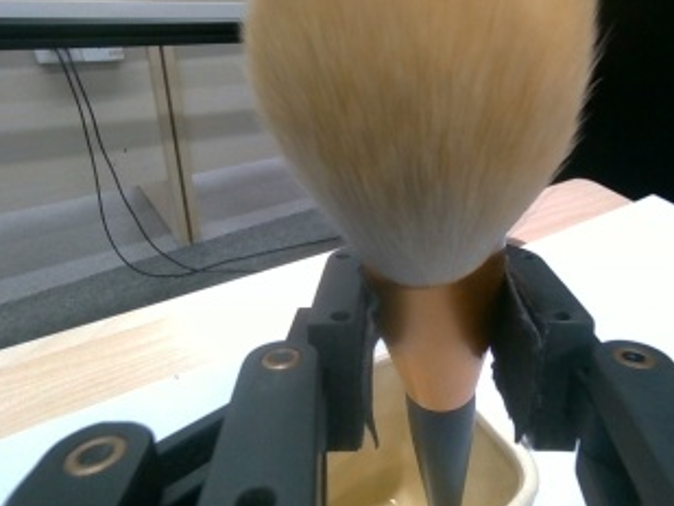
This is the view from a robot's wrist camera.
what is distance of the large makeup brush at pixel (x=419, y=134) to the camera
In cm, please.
6cm.
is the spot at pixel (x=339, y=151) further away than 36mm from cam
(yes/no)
Yes.
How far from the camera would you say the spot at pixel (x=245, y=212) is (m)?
1.61m.
